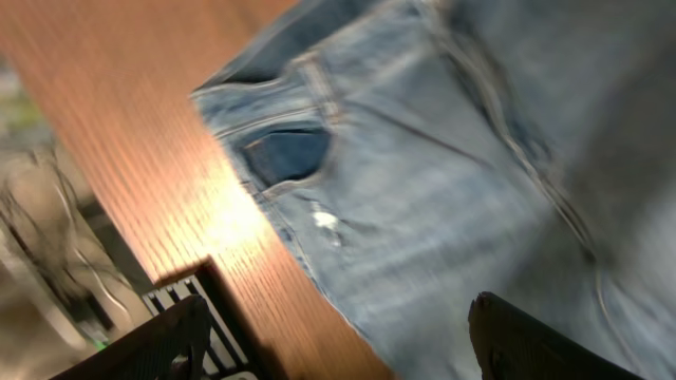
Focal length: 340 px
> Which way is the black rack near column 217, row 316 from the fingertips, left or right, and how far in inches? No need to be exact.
5 inches to the left
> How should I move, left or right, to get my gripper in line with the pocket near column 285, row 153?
left
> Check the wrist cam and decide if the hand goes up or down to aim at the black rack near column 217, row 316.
down
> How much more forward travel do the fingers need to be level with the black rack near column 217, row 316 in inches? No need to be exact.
6 inches
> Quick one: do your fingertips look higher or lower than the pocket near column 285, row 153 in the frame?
lower
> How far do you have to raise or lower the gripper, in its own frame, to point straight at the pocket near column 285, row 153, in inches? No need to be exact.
1 inch down
